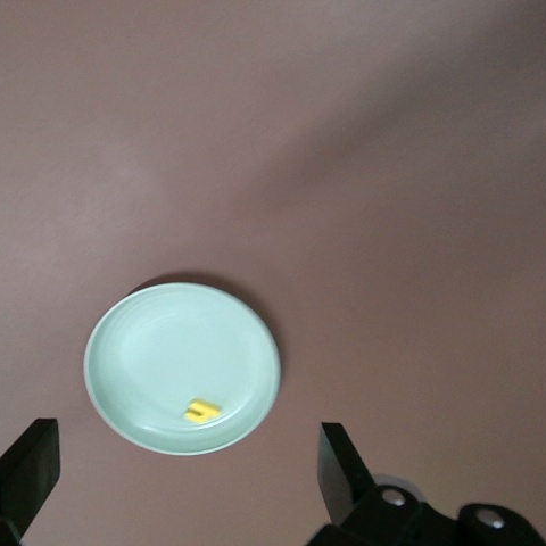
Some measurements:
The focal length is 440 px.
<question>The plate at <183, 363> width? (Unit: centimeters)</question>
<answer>20.0</answer>
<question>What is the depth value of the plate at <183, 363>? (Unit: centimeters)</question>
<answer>47.2</answer>
